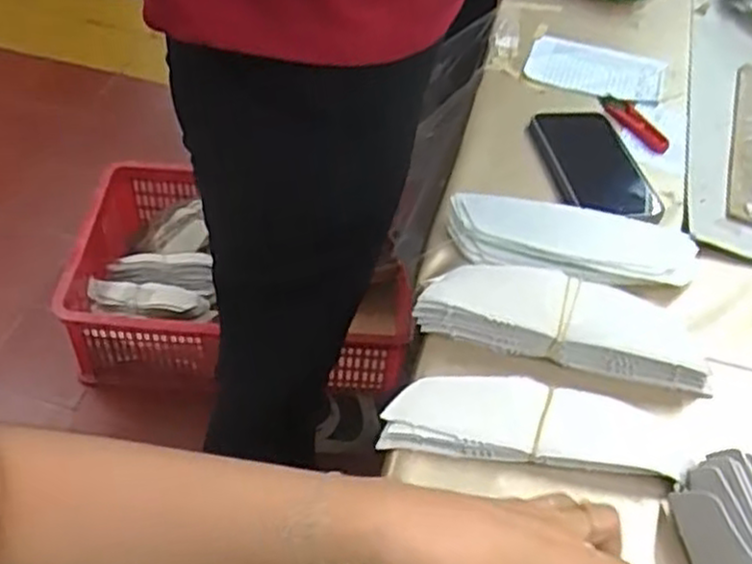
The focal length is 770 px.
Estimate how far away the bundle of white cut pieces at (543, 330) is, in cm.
55.9
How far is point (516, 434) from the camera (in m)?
0.51
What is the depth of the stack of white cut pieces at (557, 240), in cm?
62.8
